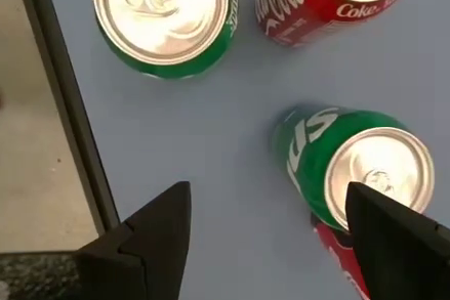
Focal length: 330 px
By how much should the gripper move forward to bring its tips level with the green can near 361,171? Reply in plain English.
=> The fingertips would draw level with the green can near 361,171 after a forward move of 45mm.
Relative to my gripper, is the green can near 361,171 on the left or the right? Reply in plain English.
=> Aligning the TCP with the green can near 361,171 requires a shift to the right.
